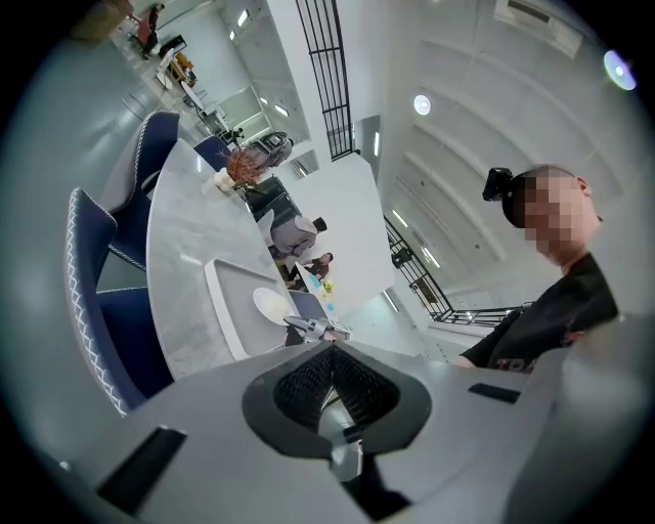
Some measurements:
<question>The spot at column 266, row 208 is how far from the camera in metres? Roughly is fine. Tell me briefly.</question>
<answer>Maybe 3.4 metres.</answer>
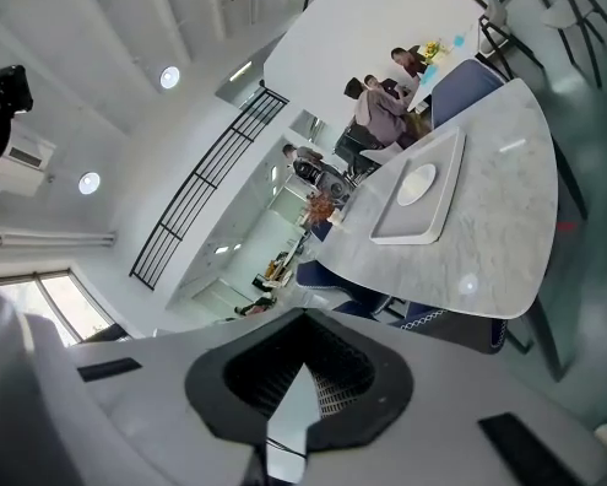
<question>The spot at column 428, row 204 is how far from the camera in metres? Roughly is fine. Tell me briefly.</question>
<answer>Maybe 0.4 metres.</answer>
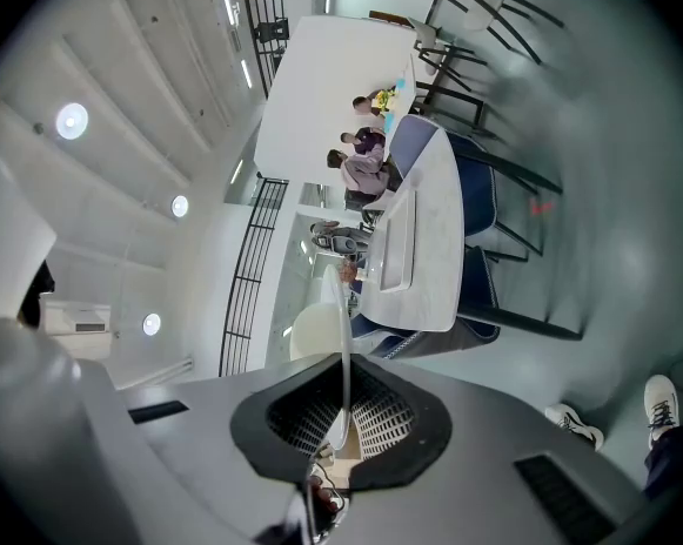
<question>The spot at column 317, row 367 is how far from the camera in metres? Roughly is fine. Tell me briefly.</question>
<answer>Maybe 0.1 metres.</answer>
